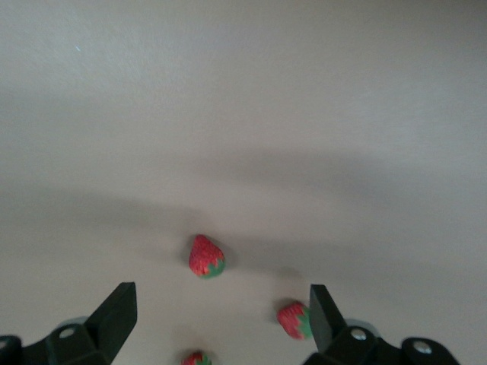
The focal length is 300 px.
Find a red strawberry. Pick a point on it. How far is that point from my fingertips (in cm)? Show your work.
Where the fingertips would meet: at (226, 290), depth ~ 16.4 cm
Red strawberry: at (207, 258), depth ~ 25.3 cm
Ahead = object depth - fingertip depth = 25.3 - 16.4 = 8.9 cm
Right of the fingertips ~ -2.2 cm
Down from the fingertips ~ 0.5 cm
Straight-line distance = sqrt(ahead**2 + right**2 + down**2) = sqrt(8.9**2 + (-2.2)**2 + 0.5**2) = 9.2 cm
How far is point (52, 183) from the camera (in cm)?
25.0
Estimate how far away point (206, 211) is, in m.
0.265
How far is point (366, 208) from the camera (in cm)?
27.1
